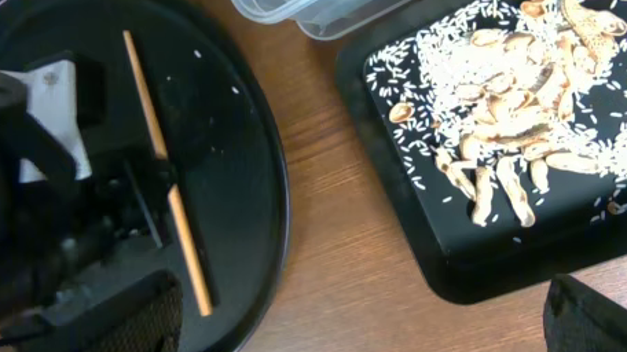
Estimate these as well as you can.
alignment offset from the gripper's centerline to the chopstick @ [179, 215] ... Left: 15.1 cm, down: 14.4 cm.
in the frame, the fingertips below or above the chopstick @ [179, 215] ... Below.
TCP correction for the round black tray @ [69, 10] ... Left: 25.1 cm, up: 0.9 cm.
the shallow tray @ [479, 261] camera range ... 31.5 cm.
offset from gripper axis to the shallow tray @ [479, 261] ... Right: 8.3 cm, down: 14.3 cm.
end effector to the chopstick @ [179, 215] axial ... 23.3 cm.
